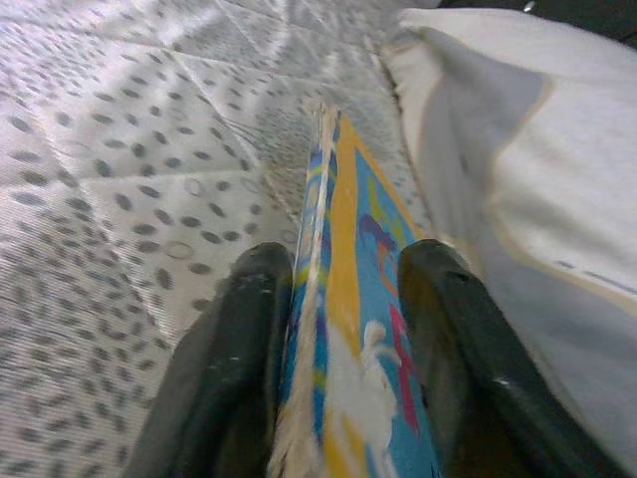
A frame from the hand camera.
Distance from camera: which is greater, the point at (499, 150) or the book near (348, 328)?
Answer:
point at (499, 150)
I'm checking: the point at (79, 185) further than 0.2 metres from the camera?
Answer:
No
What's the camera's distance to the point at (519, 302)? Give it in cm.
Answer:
21.4
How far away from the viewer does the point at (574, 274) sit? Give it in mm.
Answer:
190
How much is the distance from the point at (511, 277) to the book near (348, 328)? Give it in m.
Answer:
0.158
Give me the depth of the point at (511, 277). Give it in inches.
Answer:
8.8
